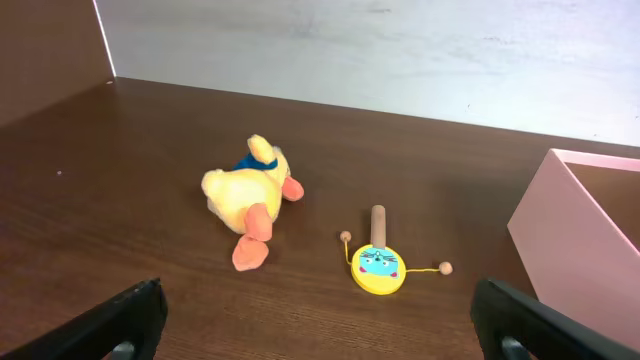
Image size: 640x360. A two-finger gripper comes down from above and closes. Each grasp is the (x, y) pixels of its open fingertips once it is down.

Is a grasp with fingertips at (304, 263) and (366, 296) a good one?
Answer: No

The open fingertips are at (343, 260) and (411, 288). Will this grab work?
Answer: Yes

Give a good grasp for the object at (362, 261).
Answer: [[349, 240], [424, 269]]

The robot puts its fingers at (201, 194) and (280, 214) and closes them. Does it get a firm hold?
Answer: Yes

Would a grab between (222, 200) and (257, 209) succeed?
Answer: No

